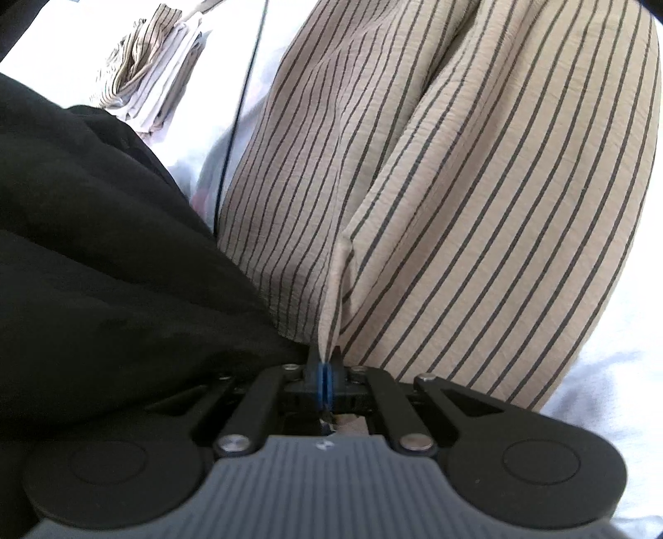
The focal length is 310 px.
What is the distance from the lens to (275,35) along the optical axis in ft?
1.03

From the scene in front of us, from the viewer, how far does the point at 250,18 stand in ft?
1.21

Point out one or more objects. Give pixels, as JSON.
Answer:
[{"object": "thin dark cable", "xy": [245, 83]}]
